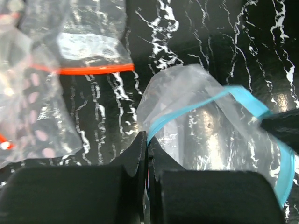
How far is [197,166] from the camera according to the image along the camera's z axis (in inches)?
14.27

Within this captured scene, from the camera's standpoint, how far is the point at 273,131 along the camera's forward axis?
149mm

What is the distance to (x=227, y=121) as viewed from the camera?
0.352m

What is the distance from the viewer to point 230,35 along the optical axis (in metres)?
0.336

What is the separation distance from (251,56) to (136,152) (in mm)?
329

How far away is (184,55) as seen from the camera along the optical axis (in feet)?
1.162

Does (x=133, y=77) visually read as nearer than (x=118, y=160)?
No

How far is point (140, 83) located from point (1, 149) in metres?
0.355

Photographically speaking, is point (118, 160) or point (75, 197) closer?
point (75, 197)

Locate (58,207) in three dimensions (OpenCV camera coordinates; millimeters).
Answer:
(-15, 16, 30)

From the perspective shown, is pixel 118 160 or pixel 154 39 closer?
pixel 118 160

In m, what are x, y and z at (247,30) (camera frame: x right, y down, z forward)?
(0.179, -0.154, 0.330)

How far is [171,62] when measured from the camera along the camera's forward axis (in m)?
0.360

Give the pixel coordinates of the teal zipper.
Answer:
[187, 110]

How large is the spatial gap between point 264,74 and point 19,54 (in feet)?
1.581

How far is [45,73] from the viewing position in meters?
0.355

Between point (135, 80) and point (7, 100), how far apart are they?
0.281m

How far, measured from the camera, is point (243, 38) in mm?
333
